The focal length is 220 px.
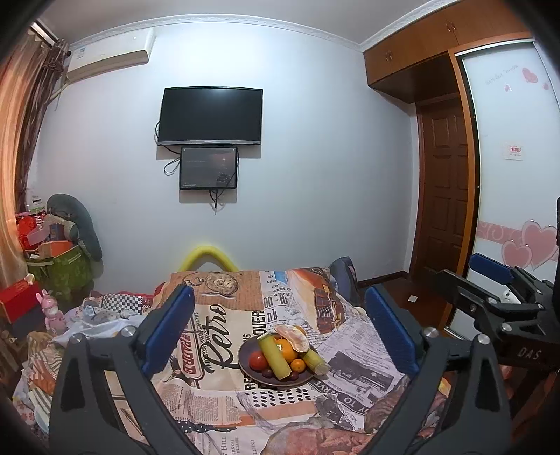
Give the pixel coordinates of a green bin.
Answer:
(60, 270)

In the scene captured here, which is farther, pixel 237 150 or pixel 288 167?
pixel 288 167

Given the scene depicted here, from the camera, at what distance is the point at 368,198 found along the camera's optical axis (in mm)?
1858

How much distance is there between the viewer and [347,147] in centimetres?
170.4

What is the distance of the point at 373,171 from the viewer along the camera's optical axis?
5.996 ft

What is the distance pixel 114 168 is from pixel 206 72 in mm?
975

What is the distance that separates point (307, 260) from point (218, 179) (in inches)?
37.87

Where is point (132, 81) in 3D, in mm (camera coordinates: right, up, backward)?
(-1139, 1109, -1069)

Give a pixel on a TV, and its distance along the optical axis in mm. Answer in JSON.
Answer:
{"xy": [211, 116], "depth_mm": 1272}

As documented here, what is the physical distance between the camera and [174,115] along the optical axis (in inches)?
46.94

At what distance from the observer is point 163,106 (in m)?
1.151

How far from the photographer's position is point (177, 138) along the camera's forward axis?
1232 mm

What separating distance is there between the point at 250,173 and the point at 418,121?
191.1 centimetres

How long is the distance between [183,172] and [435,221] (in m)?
2.277

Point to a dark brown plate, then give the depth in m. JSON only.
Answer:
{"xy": [249, 370], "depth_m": 0.395}

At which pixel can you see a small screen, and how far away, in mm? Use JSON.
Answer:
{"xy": [208, 168], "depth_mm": 1329}

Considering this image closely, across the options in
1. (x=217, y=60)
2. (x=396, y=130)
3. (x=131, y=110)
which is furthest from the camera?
(x=396, y=130)

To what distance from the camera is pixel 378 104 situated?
68.21 inches

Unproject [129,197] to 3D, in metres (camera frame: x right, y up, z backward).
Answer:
(-1.074, 0.203, -1.247)

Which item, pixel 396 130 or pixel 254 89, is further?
pixel 396 130

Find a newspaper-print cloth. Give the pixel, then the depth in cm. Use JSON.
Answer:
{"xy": [224, 403], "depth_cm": 30.6}

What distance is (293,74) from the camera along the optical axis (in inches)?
56.90
